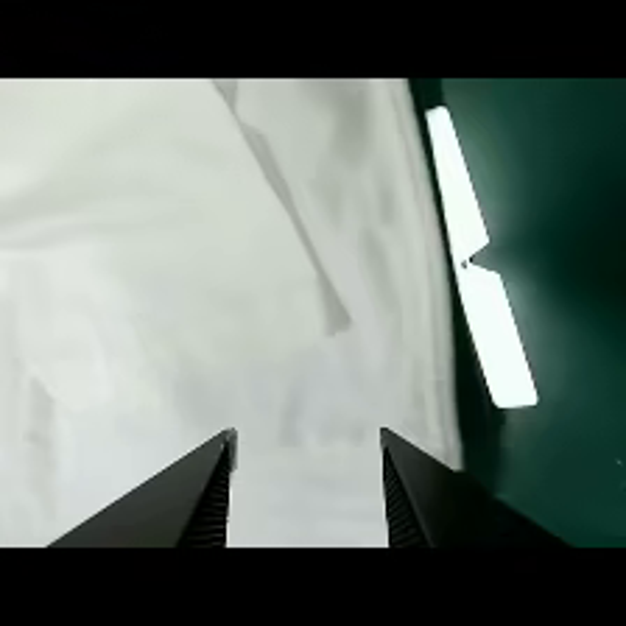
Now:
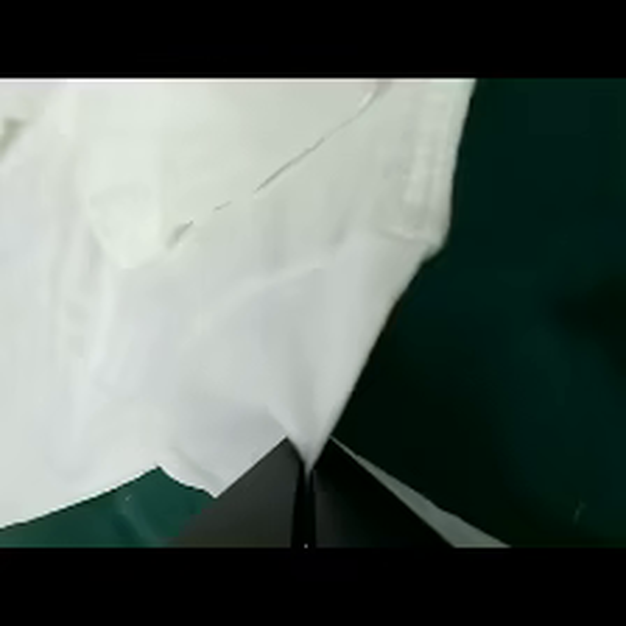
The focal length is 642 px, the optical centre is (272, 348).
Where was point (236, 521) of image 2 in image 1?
on the gripper
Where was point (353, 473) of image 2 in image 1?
on the gripper
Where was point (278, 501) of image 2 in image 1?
on the gripper
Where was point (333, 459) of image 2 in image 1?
on the gripper
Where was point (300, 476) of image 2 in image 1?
on the gripper
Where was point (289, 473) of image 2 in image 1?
on the gripper
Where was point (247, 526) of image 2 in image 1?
on the gripper
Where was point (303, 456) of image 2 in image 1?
on the gripper
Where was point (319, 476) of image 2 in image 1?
on the gripper
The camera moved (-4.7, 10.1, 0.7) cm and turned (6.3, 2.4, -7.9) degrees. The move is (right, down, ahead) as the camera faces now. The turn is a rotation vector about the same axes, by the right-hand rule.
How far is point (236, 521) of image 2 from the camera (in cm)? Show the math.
In image 1: it moves with the camera, so can't triangulate
Depth by eye: about 11.4 cm
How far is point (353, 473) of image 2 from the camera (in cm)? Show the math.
In image 1: it moves with the camera, so can't triangulate
Depth by eye: about 13.6 cm
